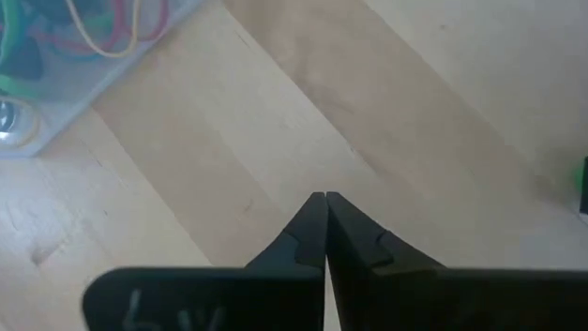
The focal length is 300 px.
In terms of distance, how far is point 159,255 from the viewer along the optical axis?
16.2cm

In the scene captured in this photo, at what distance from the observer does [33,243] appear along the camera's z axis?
182mm

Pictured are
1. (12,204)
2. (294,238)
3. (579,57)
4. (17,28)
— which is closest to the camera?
(294,238)

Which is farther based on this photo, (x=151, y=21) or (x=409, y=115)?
(x=151, y=21)

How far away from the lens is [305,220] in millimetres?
83

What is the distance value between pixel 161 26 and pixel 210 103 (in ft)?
0.163

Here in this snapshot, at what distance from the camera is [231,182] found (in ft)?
0.500

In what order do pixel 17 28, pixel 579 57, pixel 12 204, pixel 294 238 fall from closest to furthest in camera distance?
pixel 294 238 < pixel 579 57 < pixel 17 28 < pixel 12 204

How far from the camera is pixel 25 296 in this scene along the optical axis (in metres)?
0.184

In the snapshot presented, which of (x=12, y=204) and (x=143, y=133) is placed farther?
(x=12, y=204)

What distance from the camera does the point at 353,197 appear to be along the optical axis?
13.9 centimetres

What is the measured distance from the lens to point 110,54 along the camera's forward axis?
16.4 cm

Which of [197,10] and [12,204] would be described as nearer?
[197,10]

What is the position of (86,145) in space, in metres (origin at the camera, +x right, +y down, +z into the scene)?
(-0.119, -0.011, 0.172)

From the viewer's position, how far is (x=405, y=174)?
13.3 centimetres

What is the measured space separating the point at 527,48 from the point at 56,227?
0.255 metres

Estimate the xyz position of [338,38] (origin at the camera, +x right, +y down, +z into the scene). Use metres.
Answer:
(0.020, -0.058, 0.139)

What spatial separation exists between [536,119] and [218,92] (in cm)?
14.1

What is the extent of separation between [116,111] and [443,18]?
0.170 metres

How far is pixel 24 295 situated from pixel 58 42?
0.152m

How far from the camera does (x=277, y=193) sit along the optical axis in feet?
0.483

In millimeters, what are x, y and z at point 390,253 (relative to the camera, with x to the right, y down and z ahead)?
(21, 19, 65)

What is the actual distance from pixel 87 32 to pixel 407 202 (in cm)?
18.5
